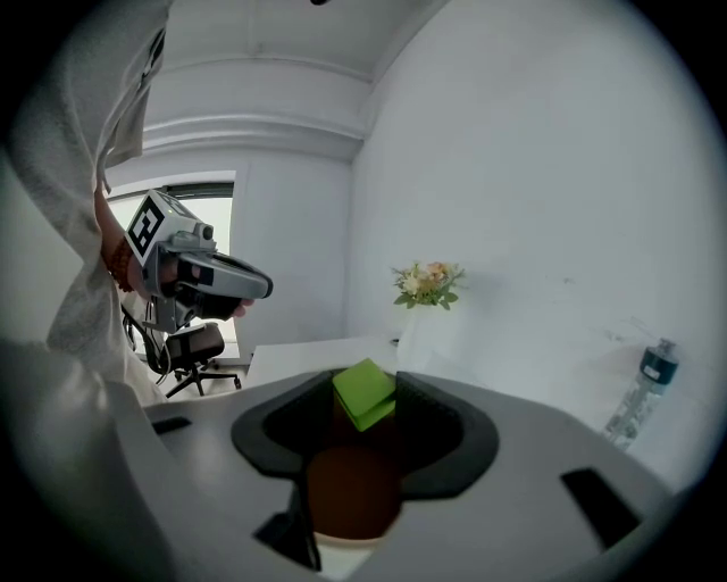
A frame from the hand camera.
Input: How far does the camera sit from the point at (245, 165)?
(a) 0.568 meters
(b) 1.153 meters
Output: b
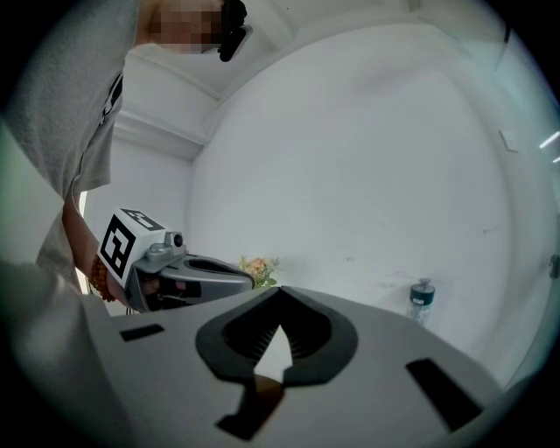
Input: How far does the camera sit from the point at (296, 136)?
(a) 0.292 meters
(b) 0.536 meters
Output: b
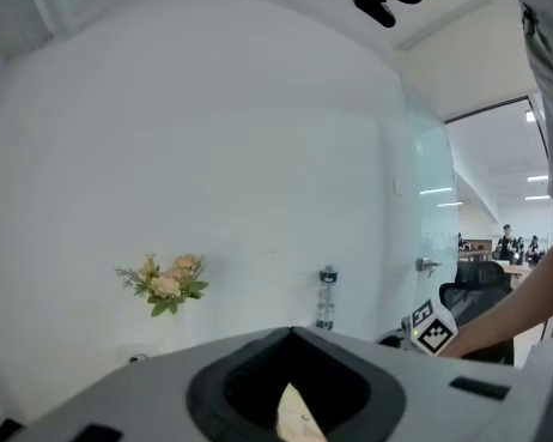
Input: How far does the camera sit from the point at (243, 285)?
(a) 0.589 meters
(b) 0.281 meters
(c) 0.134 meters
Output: a
